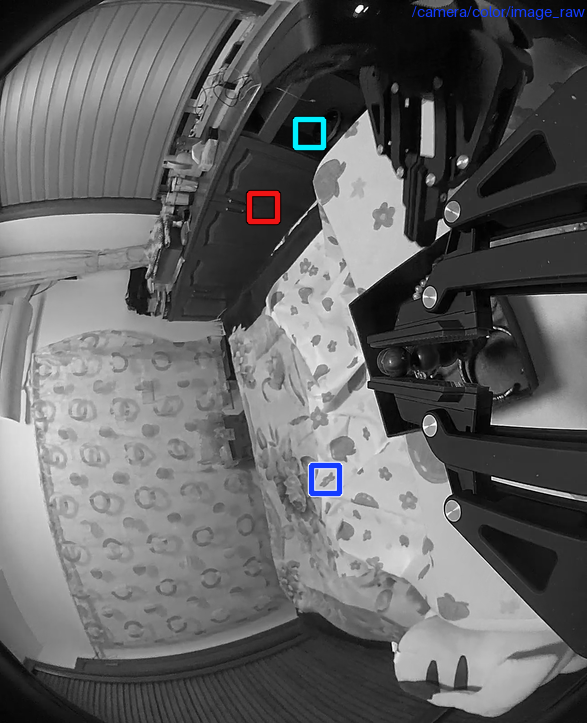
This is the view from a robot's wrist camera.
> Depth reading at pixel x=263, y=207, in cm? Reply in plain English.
The camera is 132.3 cm from pixel x=263, y=207.
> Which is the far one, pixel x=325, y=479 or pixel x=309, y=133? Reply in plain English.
Pixel x=309, y=133 is further.
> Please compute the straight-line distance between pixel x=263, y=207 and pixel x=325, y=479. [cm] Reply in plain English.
The distance is about 133.2 cm.
